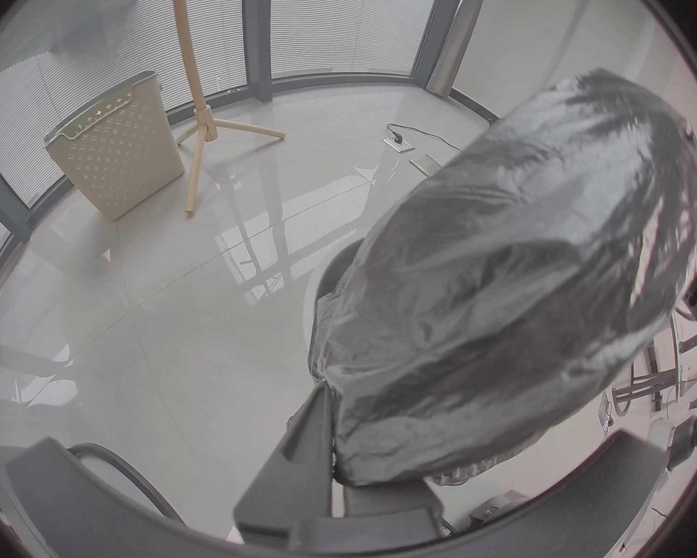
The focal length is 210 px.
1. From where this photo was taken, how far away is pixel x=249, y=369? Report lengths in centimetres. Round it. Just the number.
38
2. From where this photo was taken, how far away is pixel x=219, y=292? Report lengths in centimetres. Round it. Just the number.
43
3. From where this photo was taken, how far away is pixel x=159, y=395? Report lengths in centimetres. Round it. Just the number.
30
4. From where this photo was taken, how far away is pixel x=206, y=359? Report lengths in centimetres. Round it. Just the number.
36
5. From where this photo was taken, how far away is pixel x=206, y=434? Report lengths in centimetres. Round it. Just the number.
30
